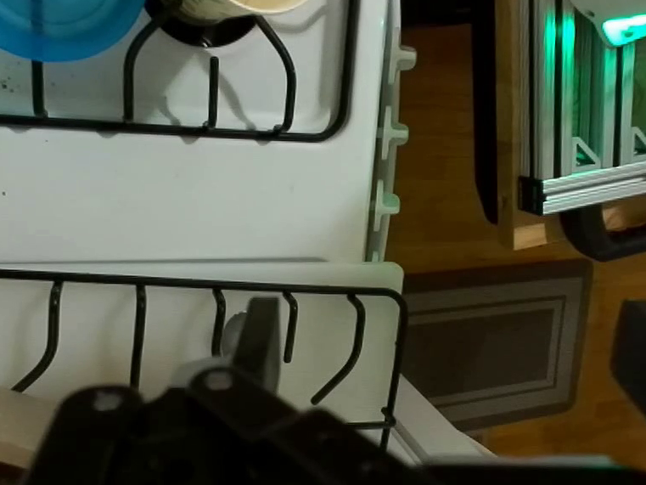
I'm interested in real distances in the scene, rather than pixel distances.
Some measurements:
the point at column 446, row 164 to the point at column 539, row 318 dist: 0.5m
